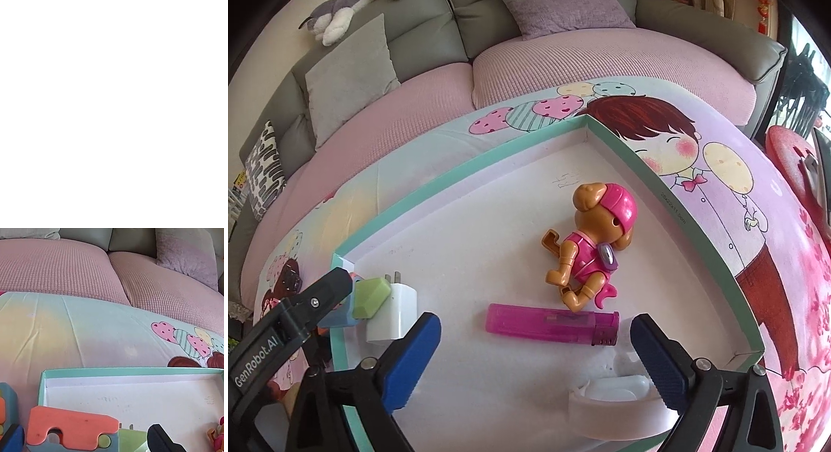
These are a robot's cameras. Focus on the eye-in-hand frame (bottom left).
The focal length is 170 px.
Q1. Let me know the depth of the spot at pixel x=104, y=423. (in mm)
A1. It's 118 millimetres away.

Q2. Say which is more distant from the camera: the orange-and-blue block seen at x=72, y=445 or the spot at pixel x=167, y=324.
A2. Looks like the spot at pixel x=167, y=324.

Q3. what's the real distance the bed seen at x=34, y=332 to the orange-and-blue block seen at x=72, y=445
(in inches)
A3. Close to 6.5 inches.

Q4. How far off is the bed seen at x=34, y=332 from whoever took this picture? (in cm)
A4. It's 21.9 centimetres away.

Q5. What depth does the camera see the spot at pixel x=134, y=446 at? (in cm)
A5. Roughly 11.7 centimetres.

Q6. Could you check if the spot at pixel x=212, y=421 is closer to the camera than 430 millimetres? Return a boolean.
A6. true

